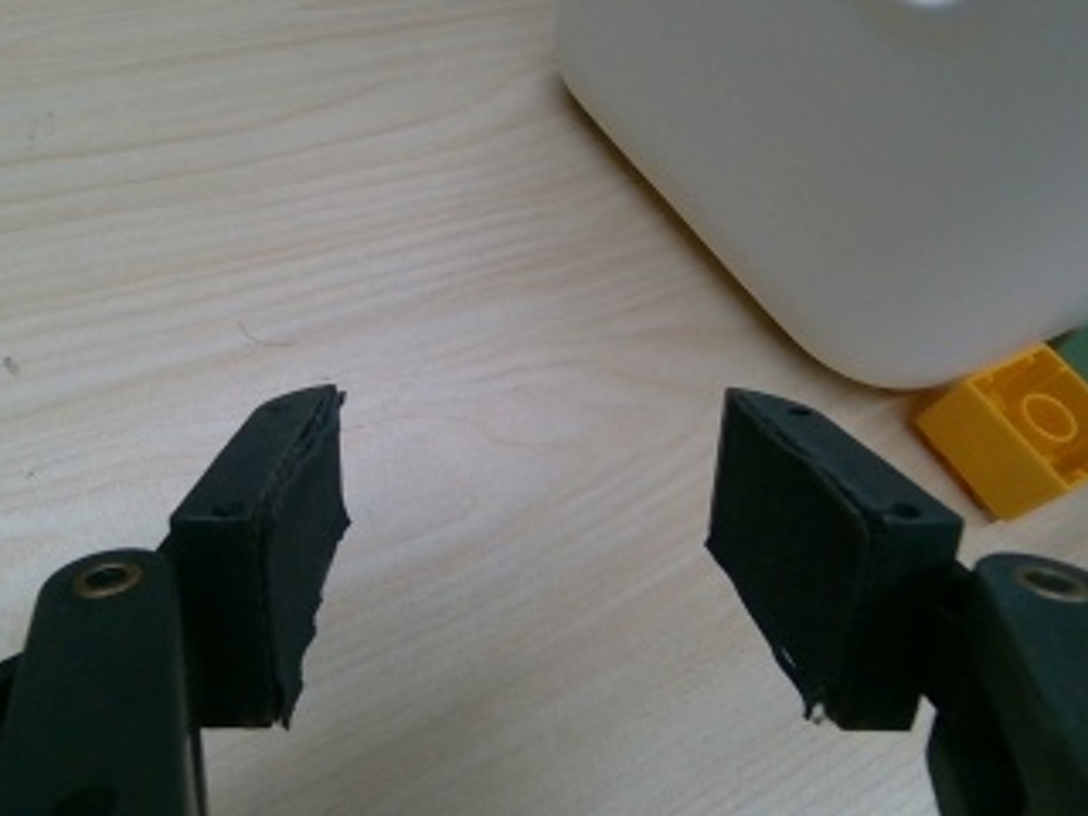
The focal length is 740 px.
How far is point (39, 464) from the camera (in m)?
0.15
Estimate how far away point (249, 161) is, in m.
0.21
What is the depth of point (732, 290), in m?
0.21
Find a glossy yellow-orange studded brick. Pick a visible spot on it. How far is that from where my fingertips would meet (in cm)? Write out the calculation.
Where the fingertips would meet: pixel (532, 457), depth ≈ 11.4 cm
Glossy yellow-orange studded brick: pixel (1021, 426), depth ≈ 17.1 cm
Ahead = object depth − fingertip depth = 17.1 − 11.4 = 5.7 cm
Right of the fingertips ≈ 11.9 cm
Down from the fingertips ≈ -0.3 cm
Straight-line distance = √(ahead² + right² + down²) = √(5.7² + 11.9² + (-0.3)²) = 13.2 cm
